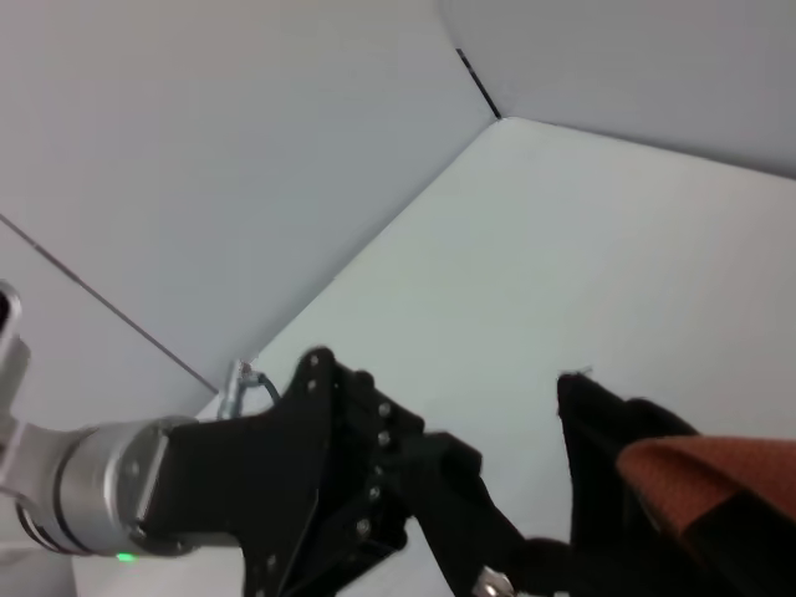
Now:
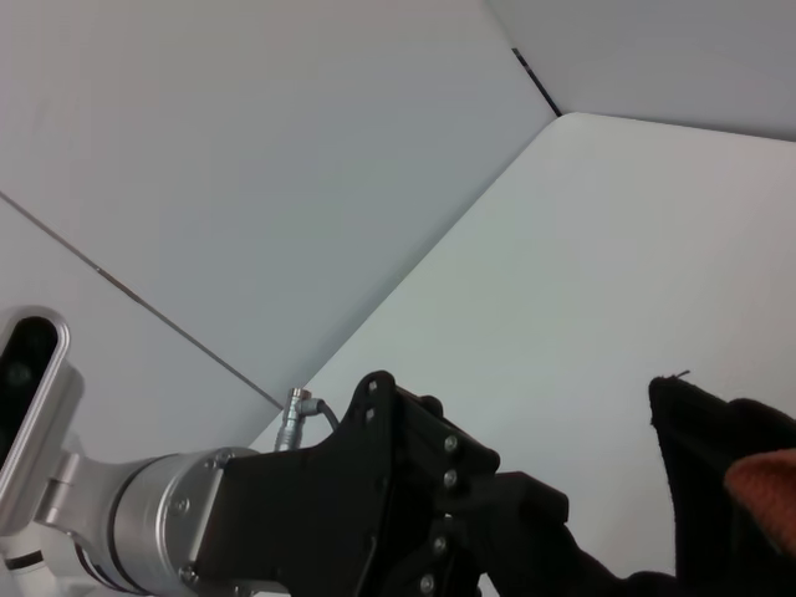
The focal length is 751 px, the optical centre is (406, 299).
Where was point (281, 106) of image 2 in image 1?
[229, 92]
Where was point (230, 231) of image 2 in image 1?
[173, 214]
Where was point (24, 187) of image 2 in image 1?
out of view
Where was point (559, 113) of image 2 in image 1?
[499, 116]
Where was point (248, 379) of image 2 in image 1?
[185, 362]
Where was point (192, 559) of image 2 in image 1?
[139, 517]
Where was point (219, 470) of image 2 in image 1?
[163, 437]
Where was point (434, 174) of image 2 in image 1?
[378, 168]
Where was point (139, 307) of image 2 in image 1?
[77, 286]
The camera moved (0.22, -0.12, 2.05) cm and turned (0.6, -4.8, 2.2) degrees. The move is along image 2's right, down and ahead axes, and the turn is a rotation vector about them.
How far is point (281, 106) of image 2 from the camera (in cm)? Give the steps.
Match in image 1: (229, 92)
Lens distortion: small
Without the rotation = (229, 92) rotated by (-0.6, 4.8, -2.2) degrees = (287, 109)
Shift in x = 287 - 281 = 6 px, too small to triangulate
Depth by eye: about 65.8 cm
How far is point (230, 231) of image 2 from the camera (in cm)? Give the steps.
Match in image 1: (173, 214)
Lens distortion: small
Without the rotation = (173, 214) rotated by (-0.6, 4.8, -2.2) degrees = (238, 231)
Shift in x = 238 - 230 = 8 px, too small to triangulate
Depth by eye: about 67.3 cm
